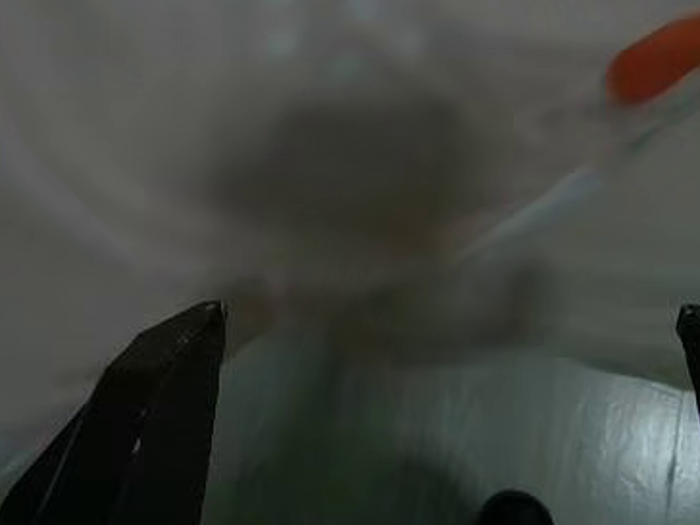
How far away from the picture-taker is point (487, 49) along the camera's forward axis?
0.486ft

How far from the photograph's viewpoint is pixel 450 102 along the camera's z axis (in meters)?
0.15

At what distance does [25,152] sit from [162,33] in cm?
4.3

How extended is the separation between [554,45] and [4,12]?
0.12m

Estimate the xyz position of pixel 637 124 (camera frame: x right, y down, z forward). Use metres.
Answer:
(0.061, -0.029, 0.161)

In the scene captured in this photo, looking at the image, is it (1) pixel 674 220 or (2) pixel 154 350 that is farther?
(1) pixel 674 220

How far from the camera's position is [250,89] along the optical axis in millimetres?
160

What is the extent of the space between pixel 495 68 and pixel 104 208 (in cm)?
8.9

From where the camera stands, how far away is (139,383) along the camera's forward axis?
0.09 meters

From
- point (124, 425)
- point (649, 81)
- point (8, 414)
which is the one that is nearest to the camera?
point (124, 425)

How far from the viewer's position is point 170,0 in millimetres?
162

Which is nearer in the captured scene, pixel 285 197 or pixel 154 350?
pixel 154 350

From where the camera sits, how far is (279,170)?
16.4cm

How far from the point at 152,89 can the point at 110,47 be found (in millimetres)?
14

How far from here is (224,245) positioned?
170 millimetres

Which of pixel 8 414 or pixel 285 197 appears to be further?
pixel 8 414

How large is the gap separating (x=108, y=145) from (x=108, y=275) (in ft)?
0.10

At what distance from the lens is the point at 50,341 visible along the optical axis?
0.19 metres

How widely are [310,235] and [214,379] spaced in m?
0.06

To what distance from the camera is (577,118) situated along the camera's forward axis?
0.15 metres

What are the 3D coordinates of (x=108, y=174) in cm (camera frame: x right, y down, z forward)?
(-5.2, -1.9, 17.1)

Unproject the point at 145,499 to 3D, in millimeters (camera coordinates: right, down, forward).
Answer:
(-20, 24, 80)

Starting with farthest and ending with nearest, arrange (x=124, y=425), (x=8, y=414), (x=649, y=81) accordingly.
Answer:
(x=8, y=414), (x=649, y=81), (x=124, y=425)
